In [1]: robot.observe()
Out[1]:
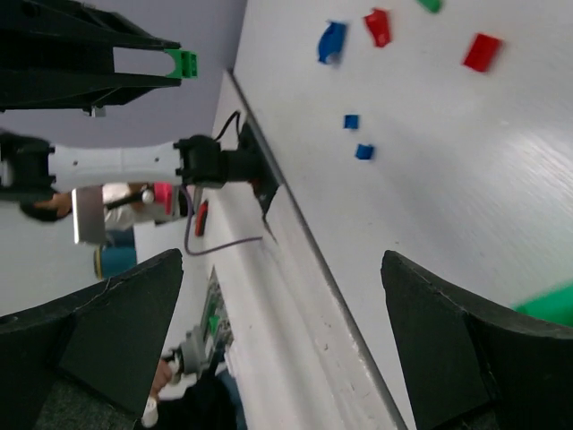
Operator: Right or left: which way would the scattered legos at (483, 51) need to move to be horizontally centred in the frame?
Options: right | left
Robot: left
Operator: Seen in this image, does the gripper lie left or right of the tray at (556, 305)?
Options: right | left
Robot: left
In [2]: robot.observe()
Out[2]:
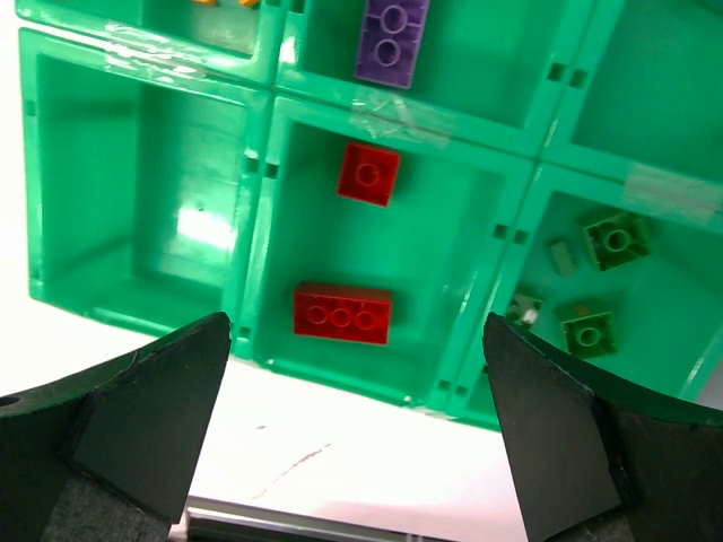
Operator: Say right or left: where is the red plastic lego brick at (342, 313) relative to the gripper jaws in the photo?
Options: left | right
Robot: left
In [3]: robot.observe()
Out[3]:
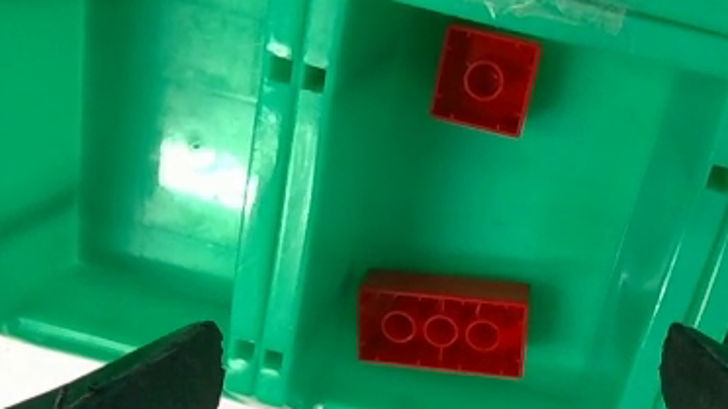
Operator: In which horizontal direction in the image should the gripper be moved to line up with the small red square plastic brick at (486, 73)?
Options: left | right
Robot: right
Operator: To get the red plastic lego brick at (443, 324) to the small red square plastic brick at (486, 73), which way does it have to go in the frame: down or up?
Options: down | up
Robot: up
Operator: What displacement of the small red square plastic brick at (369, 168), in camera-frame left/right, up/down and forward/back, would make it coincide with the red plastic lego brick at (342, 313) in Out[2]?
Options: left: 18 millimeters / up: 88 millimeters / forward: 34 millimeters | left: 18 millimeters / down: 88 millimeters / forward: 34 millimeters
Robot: left: 18 millimeters / down: 88 millimeters / forward: 34 millimeters
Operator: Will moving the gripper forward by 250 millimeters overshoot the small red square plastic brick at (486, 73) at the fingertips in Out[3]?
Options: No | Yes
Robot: Yes
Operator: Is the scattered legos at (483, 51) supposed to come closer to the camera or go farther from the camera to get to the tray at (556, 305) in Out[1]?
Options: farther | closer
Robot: closer
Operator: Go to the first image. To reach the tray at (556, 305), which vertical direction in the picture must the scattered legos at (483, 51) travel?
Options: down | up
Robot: down
